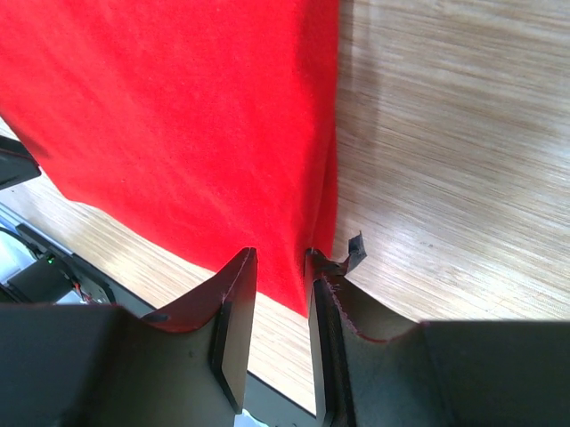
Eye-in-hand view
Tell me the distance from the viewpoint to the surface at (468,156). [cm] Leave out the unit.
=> 11.8
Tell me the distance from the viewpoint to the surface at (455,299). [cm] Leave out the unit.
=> 15.8
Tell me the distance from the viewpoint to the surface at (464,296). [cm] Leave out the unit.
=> 15.4
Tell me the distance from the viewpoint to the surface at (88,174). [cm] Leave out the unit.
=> 24.7
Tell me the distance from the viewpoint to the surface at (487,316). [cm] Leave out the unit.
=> 15.3
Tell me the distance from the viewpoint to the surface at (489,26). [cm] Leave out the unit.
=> 9.5
